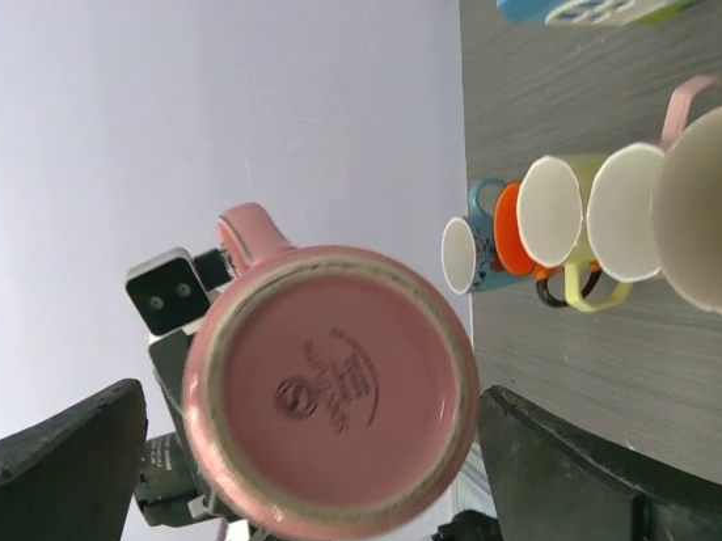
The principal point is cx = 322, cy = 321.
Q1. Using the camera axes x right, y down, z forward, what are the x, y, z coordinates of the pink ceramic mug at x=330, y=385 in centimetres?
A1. [0.2, 1.7, 15.3]

